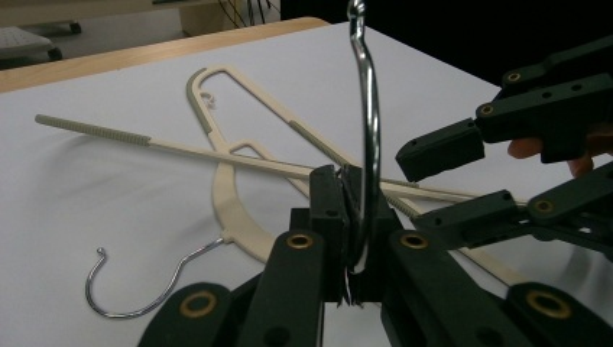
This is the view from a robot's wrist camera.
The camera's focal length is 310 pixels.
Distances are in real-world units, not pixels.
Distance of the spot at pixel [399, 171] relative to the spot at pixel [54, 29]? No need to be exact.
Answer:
Approximately 216 cm.
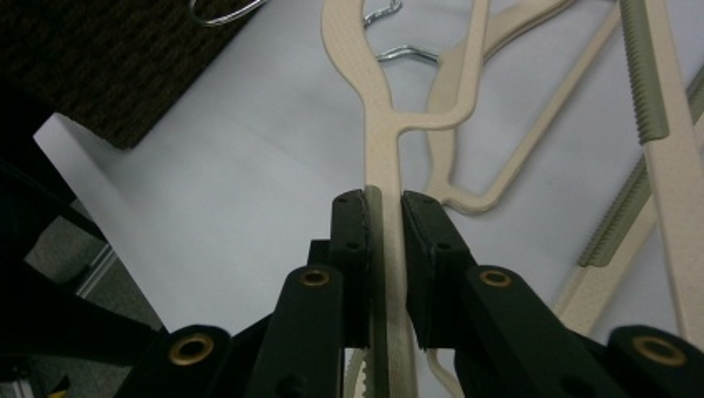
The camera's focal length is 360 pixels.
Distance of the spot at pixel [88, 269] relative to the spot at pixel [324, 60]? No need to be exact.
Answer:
Approximately 140 cm.
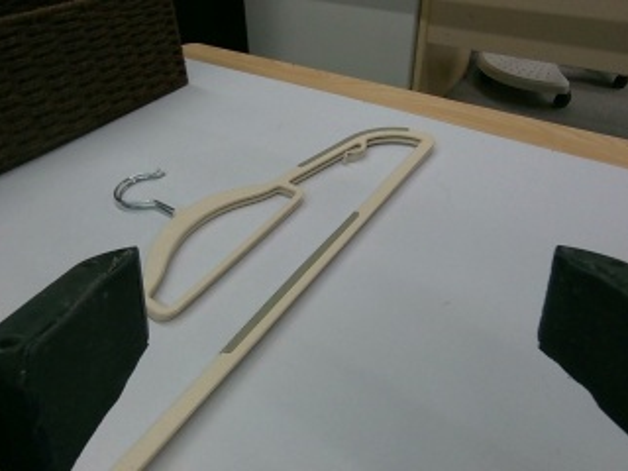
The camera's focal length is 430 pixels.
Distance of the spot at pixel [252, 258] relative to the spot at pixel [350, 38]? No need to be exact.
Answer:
Approximately 141 cm.
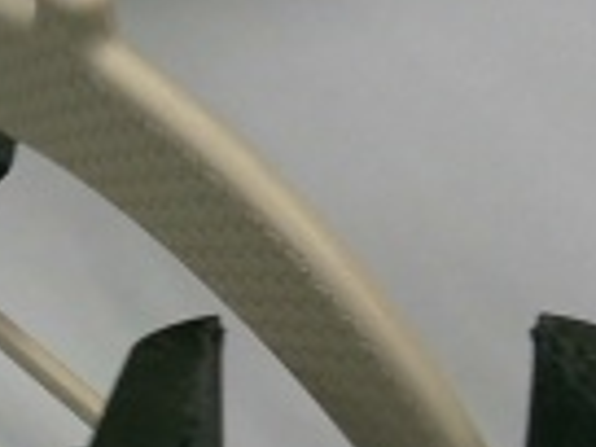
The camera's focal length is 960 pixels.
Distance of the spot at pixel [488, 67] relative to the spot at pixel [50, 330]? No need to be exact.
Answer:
Approximately 18 cm.
